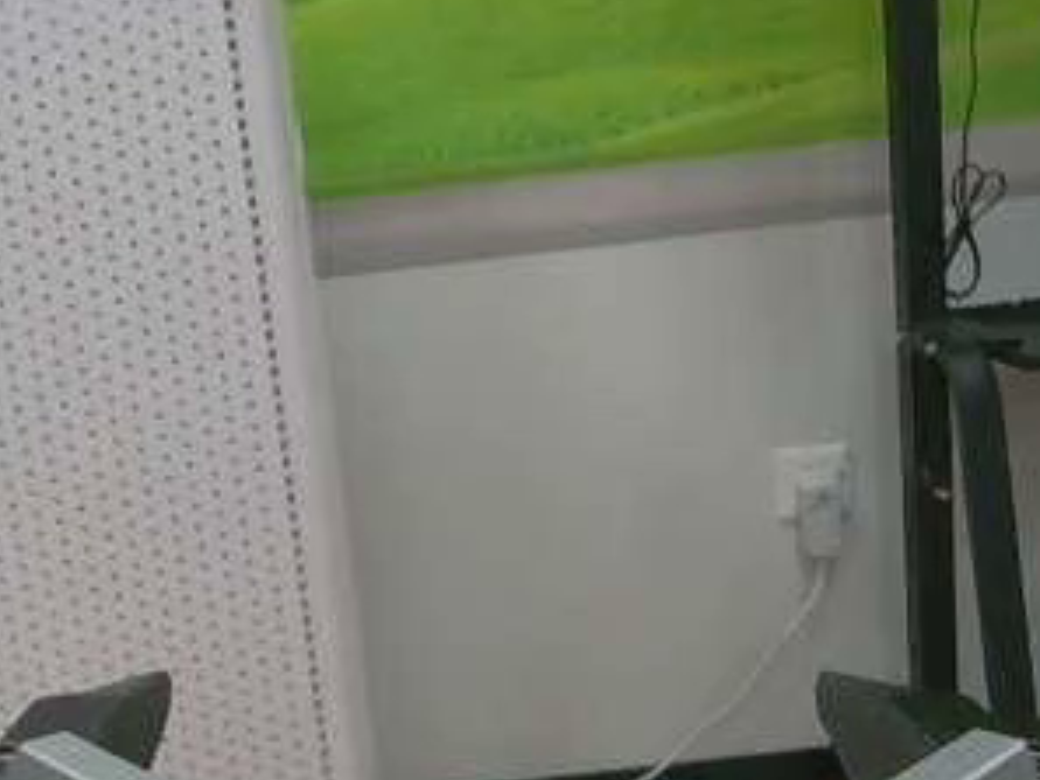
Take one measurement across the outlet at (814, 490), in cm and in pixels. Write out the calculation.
True size ~ 12.5 cm
Opposite edges: (814, 445), (814, 554)
Size in the image = 554 - 445 = 109 px
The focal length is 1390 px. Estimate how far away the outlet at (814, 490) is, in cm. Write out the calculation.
Distance = focal length * true size / size in the image = 1390 * 12.5 / 109 = 159.4 cm
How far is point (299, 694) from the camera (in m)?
1.07
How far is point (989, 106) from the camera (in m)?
1.52
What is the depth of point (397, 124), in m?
1.51
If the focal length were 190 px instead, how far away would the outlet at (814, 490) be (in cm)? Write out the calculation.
Distance = focal length * true size / size in the image = 190 * 12.5 / 109 = 21.8 cm
